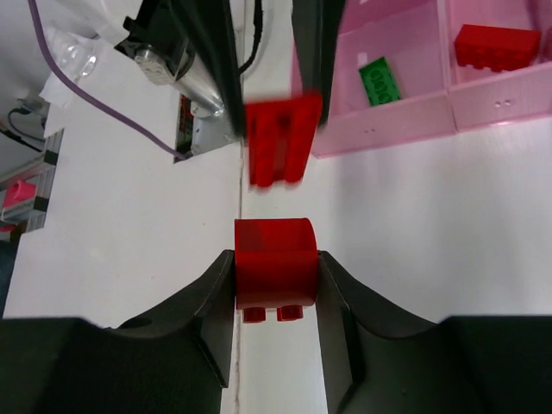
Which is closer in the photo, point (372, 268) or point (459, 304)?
point (459, 304)

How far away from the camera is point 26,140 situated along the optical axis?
1.239m

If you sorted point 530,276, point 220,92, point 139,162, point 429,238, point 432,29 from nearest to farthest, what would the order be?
1. point 220,92
2. point 530,276
3. point 429,238
4. point 432,29
5. point 139,162

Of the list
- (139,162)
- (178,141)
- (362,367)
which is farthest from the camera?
(139,162)

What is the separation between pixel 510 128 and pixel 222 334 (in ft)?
1.034

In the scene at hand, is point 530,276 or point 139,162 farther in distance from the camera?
point 139,162

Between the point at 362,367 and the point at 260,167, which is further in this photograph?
the point at 260,167

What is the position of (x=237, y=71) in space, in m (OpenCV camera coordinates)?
(-0.018, -0.058, 0.140)

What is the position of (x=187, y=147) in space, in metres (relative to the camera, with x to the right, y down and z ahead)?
(-0.145, -0.097, 0.519)

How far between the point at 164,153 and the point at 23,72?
0.792 meters

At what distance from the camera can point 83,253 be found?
595 mm

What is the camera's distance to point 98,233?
0.585 metres

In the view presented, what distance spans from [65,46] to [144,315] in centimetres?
91.2

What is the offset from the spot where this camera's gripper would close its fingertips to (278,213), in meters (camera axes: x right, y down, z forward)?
(-0.002, -0.019, 0.256)

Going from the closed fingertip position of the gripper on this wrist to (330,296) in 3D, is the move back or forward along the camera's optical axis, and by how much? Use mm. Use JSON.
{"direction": "back", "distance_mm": 46}

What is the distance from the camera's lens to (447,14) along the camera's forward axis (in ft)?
0.982

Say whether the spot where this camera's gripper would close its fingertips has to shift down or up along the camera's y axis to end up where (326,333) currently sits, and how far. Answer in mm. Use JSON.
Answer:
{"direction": "down", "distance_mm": 19}

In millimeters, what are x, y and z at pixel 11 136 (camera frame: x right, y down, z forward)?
(-996, -274, 1235)

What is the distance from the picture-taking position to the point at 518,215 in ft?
0.913

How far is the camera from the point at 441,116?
295 millimetres

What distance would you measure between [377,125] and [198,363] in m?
0.289

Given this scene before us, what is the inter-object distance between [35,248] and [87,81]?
0.389 metres

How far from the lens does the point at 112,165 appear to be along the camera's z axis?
2.030 ft

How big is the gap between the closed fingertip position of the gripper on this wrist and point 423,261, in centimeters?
20.7

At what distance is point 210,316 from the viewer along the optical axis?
0.084 m

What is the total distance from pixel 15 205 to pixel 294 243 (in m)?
0.862

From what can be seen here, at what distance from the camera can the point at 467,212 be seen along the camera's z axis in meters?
0.299
